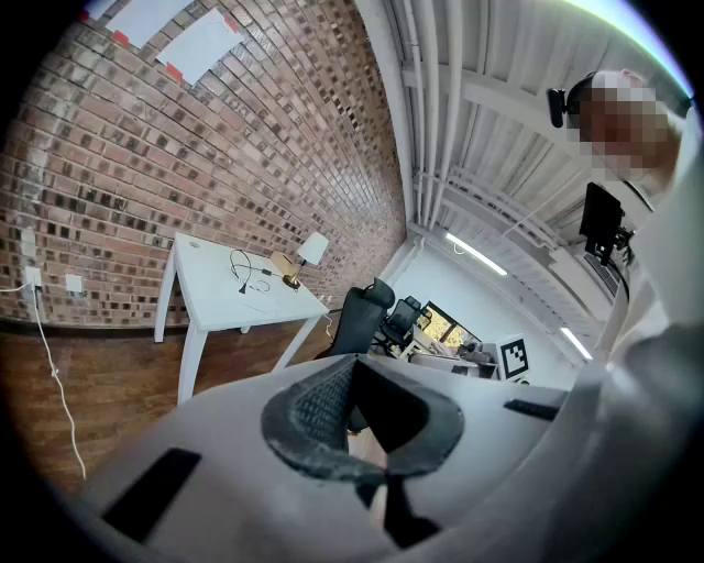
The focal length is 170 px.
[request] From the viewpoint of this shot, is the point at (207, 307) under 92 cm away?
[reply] yes
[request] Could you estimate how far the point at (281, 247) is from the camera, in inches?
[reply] The camera is 48.9 in from the point at (281, 247).
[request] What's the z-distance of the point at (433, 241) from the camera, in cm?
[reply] 332.7 cm from the camera.
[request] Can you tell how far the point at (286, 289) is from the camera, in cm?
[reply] Maybe 95.4 cm.
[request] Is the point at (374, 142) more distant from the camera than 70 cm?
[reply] yes
